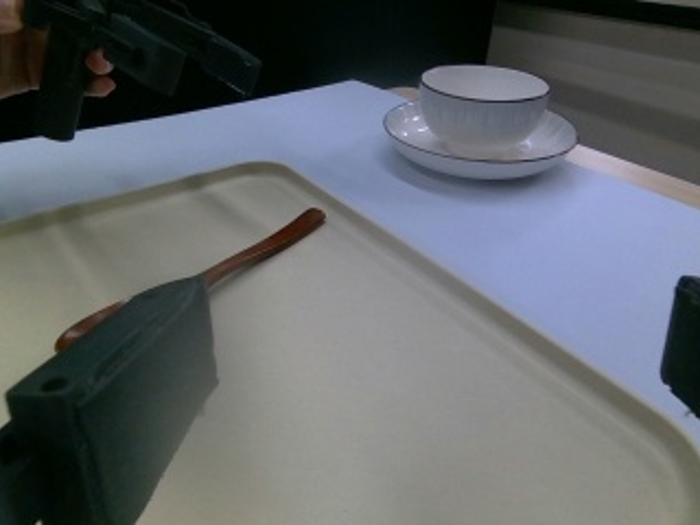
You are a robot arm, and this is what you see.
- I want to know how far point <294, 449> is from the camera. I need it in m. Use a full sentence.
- Point <294, 449> sits 0.202 m from the camera.
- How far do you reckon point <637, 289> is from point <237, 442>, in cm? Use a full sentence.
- The straight-line distance between point <637, 289> and point <237, 442> is 24.6 cm.
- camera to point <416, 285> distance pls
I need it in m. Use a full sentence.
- Relative to the camera, point <416, 285> sits at a depth of 0.284 m.
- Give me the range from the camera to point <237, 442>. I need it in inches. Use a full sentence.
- Looking through the camera, point <237, 442> is about 8.1 in away.
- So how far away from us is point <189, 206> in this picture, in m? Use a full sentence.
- Measured from the camera, point <189, 206> is 0.374 m away.
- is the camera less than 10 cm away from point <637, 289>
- no
